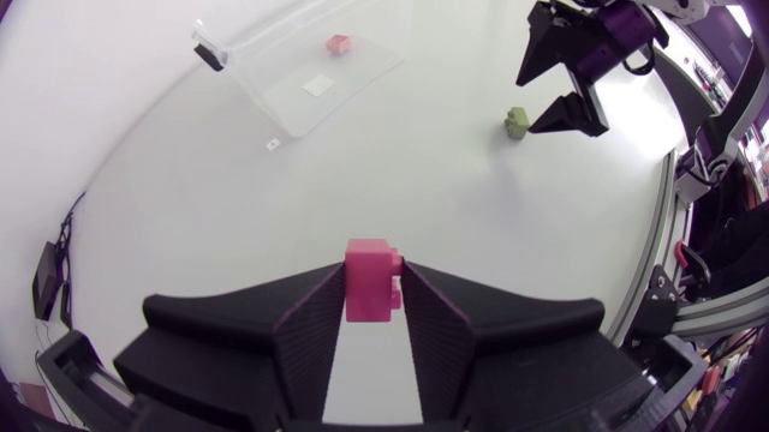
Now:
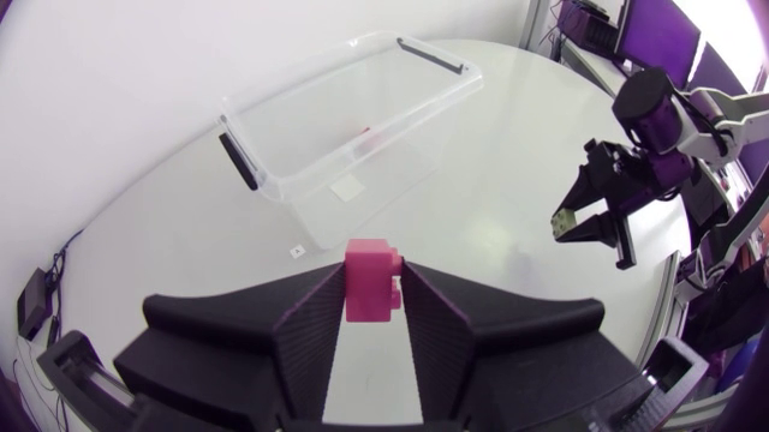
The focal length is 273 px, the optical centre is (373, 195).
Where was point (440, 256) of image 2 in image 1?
[409, 130]
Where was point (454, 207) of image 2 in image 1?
[422, 89]
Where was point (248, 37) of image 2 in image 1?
out of view
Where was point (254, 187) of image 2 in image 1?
[219, 69]
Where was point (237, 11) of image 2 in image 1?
out of view
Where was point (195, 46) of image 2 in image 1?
out of view
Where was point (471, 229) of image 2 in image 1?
[440, 107]
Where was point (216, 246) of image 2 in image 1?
[202, 158]
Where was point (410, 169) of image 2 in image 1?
[373, 58]
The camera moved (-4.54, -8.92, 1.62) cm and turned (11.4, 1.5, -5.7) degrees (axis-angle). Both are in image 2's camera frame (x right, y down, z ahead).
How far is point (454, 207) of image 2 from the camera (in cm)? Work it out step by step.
Match in image 1: (422, 89)
Lens distortion: too large to triangulate
Depth ≈ 38.7 cm
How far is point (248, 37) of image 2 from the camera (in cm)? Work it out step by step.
Match in image 1: out of view, so can't triangulate
Depth ≈ 44.6 cm
